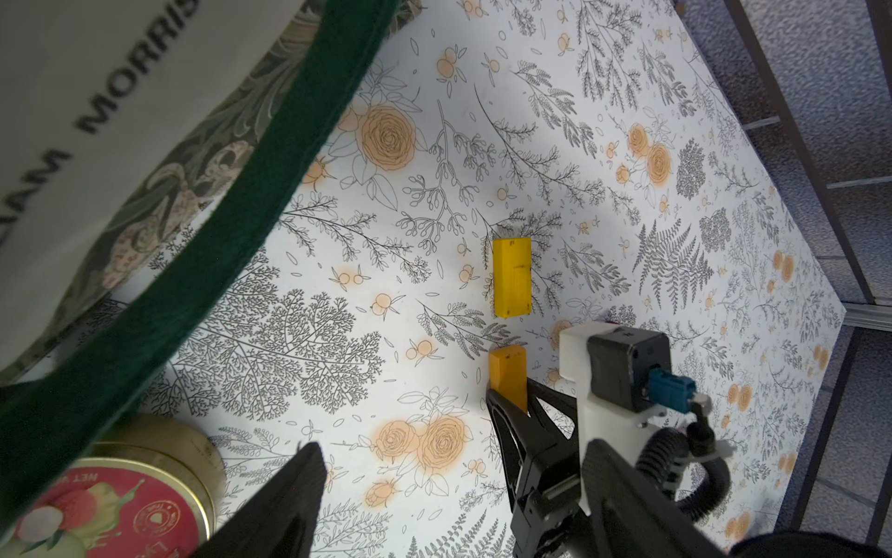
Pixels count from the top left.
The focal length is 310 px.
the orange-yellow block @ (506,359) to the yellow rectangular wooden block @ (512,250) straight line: 3 inches
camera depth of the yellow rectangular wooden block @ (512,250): 10 inches
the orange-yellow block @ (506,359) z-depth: 10 inches
